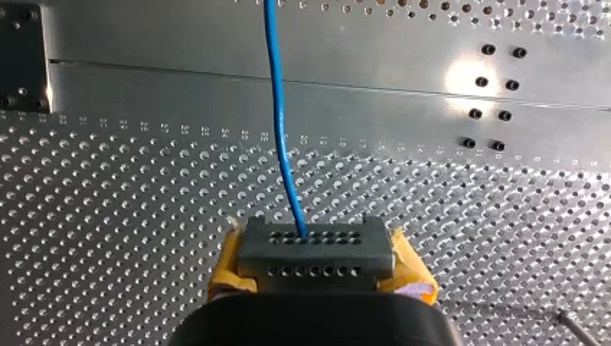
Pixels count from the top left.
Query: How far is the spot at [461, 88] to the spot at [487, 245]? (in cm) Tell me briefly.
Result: The distance from the spot at [461, 88] to the spot at [487, 245] is 17.5 cm.
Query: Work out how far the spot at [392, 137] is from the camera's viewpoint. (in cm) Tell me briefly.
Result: From the lens, the spot at [392, 137] is about 43.9 cm away.
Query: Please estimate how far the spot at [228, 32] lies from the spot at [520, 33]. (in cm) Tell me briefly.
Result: Measured in 3D, the distance from the spot at [228, 32] to the spot at [520, 33] is 27.5 cm.
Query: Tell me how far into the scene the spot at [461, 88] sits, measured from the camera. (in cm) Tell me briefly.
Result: Seen from the camera, the spot at [461, 88] lies at a depth of 42.5 cm.
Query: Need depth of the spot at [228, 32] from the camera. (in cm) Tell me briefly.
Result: In this image, the depth of the spot at [228, 32] is roughly 40.8 cm.
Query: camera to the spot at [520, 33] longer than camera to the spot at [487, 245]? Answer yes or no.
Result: no
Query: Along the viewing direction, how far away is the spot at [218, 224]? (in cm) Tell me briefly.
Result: The spot at [218, 224] appears at a camera distance of 46.6 cm.
